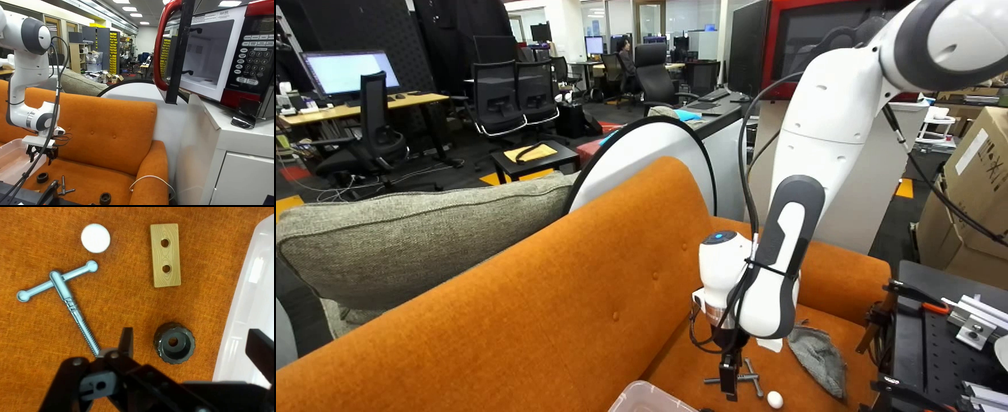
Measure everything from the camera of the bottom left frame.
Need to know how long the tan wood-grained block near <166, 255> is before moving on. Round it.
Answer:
3in
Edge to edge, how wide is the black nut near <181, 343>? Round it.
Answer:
2in
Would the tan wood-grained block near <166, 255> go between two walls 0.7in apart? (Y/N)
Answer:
N
